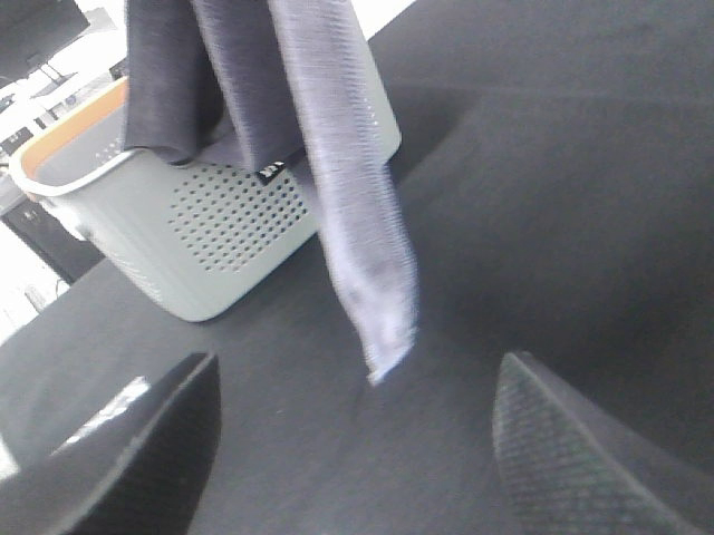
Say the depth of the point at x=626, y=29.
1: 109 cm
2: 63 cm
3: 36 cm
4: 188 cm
2
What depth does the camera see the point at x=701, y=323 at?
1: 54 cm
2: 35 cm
2
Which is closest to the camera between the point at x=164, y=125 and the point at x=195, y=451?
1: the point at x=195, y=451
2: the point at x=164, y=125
1
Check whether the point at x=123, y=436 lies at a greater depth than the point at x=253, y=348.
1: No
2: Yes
1
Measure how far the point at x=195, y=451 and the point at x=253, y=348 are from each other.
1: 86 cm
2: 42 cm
2
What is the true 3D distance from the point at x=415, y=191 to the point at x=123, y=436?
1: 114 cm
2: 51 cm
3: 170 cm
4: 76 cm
2
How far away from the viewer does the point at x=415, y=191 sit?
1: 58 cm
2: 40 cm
1
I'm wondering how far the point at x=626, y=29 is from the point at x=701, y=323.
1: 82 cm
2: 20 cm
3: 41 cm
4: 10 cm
3
